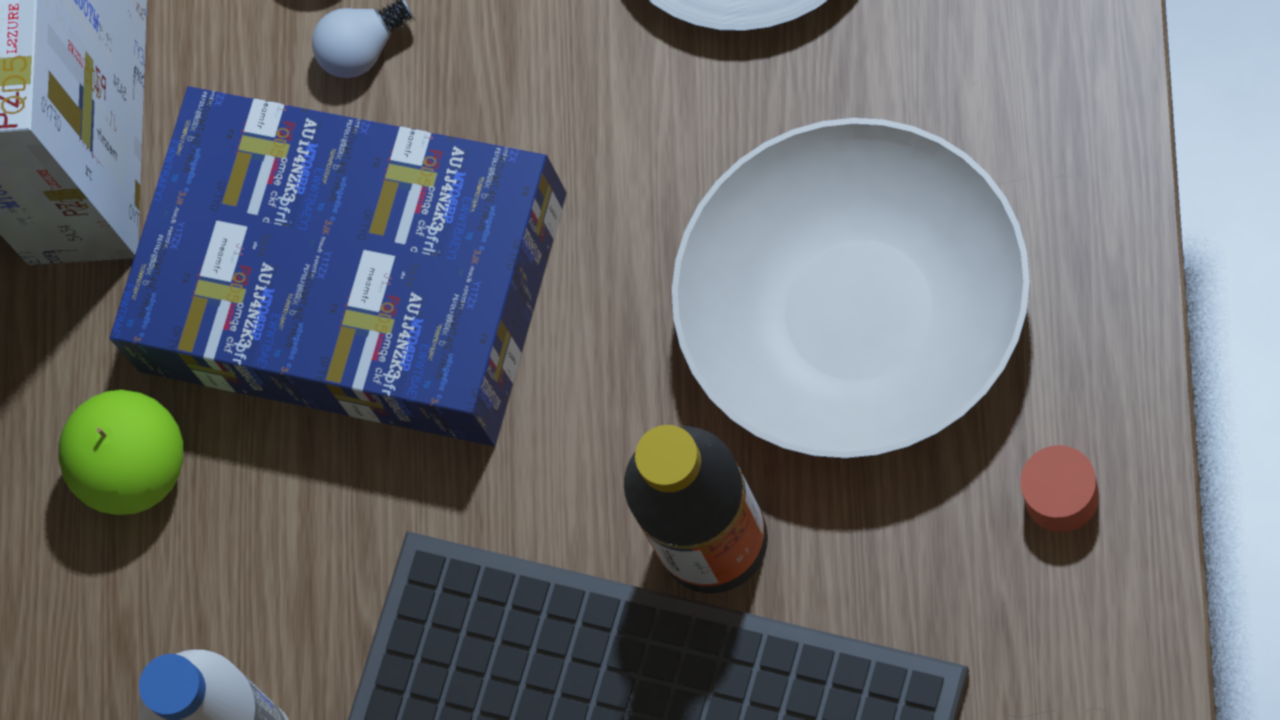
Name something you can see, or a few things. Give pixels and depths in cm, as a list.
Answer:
- bulb [356, 37]: 222.0 cm
- box [340, 264]: 215.5 cm

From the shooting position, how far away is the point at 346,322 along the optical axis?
214.4 cm

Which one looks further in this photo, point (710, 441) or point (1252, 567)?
point (1252, 567)

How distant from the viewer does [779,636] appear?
2098mm

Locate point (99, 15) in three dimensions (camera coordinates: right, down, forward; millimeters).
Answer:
(-285, -182, 2193)

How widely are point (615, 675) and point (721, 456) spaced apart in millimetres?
145

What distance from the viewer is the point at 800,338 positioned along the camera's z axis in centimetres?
215.7

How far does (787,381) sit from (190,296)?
0.314 meters

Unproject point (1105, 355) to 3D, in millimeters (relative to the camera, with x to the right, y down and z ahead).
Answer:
(239, -2, 2131)

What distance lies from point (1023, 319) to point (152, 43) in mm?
518

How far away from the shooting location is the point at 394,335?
213.7 centimetres

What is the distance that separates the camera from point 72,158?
212.9 cm

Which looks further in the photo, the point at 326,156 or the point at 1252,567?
the point at 1252,567

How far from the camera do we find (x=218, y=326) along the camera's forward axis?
215.5cm

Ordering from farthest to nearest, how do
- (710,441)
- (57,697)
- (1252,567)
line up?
1. (1252,567)
2. (57,697)
3. (710,441)

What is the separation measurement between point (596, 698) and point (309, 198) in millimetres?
304

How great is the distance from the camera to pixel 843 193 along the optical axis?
217.0cm

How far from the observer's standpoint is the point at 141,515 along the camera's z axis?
219.2 centimetres
